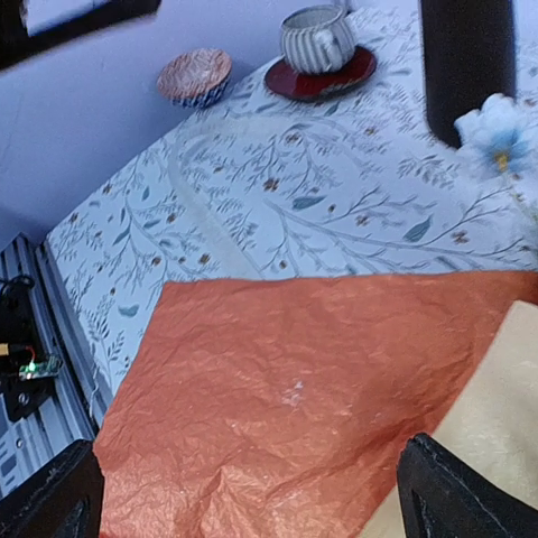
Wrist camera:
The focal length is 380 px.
Which half of the picture (left or right) would you mask so that the black vase stays visible?
A) left
B) right
-> A)
If the hand sits mid-frame, which side of it, left or right, has less room to spare because of the black vase?
A) right
B) left
-> A)
Which vertical edge of the picture, right or left, is nearest to the blue bloom?
A) right
B) left
-> A)
If the photo were a map with north at the top, would the blue bloom be south of the black vase?
A) no
B) yes
-> B)
